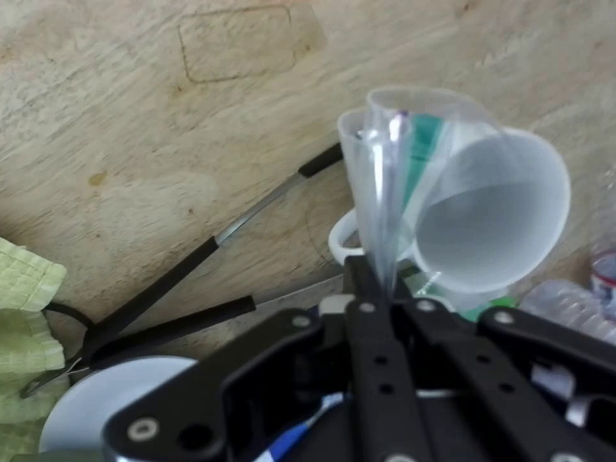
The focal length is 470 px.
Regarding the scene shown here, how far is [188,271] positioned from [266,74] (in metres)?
0.14

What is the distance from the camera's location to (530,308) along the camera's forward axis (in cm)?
41.8

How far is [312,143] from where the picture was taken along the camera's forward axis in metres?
0.34

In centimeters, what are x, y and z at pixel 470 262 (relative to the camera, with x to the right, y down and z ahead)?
(9.8, 1.9, 29.1)

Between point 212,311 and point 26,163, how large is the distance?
15.9 centimetres

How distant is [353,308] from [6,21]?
0.904 ft

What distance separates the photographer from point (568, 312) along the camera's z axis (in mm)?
390

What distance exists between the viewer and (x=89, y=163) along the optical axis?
30.4 cm

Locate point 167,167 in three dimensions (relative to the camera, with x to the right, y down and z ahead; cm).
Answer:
(-9.6, -4.3, 31.7)

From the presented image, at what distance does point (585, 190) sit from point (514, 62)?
13.1 centimetres

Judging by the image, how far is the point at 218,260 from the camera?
349mm

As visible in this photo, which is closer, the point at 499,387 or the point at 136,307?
the point at 499,387

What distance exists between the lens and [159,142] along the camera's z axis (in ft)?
1.02

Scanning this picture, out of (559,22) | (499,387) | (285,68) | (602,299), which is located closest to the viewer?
(499,387)

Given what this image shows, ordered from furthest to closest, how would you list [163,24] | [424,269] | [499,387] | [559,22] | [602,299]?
[602,299] > [559,22] > [163,24] > [424,269] > [499,387]

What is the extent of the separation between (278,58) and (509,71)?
17.2 cm

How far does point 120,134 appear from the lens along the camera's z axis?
30.3 cm

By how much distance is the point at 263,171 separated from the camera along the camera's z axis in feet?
1.10

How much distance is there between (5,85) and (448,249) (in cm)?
29.1

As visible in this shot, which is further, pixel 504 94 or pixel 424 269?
pixel 504 94

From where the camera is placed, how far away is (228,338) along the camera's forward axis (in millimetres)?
371

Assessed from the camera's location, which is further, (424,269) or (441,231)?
(441,231)

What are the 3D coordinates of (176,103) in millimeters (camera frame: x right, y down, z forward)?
(-87, -84, 305)
